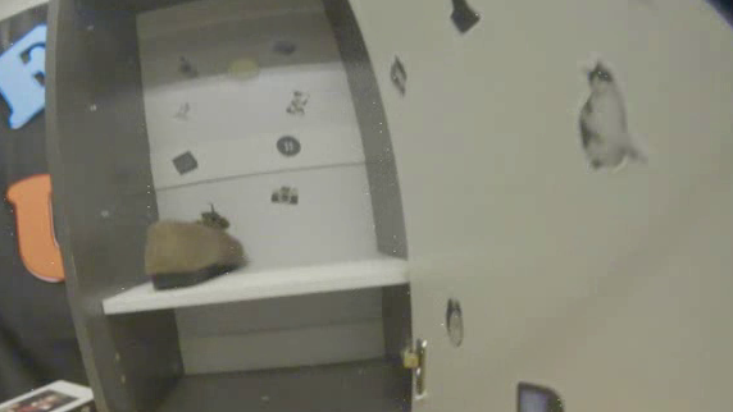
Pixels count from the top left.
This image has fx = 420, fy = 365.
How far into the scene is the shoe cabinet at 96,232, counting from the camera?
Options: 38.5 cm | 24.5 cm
38.5 cm
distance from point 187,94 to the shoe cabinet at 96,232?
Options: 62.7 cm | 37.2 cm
37.2 cm
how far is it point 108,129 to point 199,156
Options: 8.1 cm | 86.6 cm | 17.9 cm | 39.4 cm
17.9 cm
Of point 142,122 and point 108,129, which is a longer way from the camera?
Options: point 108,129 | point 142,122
point 142,122
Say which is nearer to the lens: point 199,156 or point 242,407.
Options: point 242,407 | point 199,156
point 242,407
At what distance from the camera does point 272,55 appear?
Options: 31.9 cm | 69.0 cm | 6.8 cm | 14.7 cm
69.0 cm
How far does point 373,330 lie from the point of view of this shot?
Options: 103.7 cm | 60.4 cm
60.4 cm
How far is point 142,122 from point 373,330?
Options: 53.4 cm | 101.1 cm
53.4 cm
